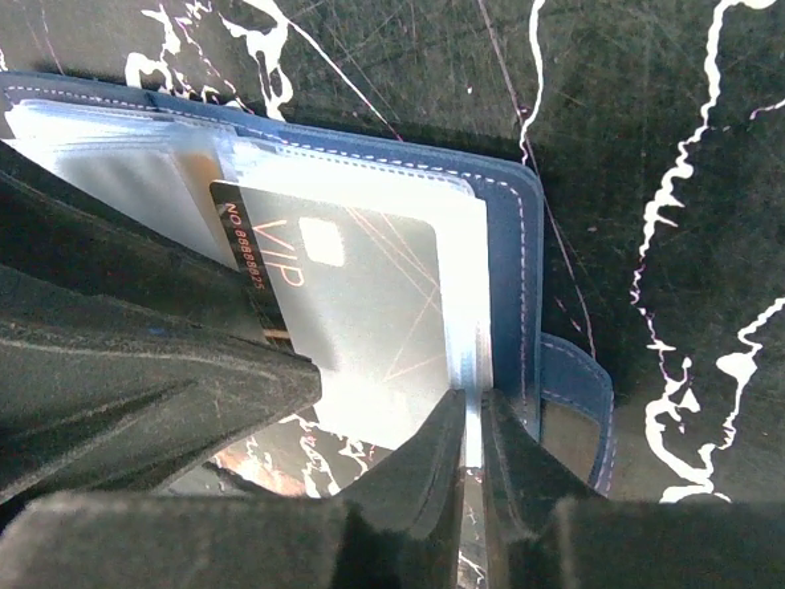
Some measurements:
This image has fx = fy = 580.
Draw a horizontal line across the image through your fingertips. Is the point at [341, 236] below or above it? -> above
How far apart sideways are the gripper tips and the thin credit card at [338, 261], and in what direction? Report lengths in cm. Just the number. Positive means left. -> +3
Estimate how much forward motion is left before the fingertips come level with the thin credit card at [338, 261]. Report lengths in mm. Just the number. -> 16
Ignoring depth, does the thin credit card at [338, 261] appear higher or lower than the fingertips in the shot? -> higher
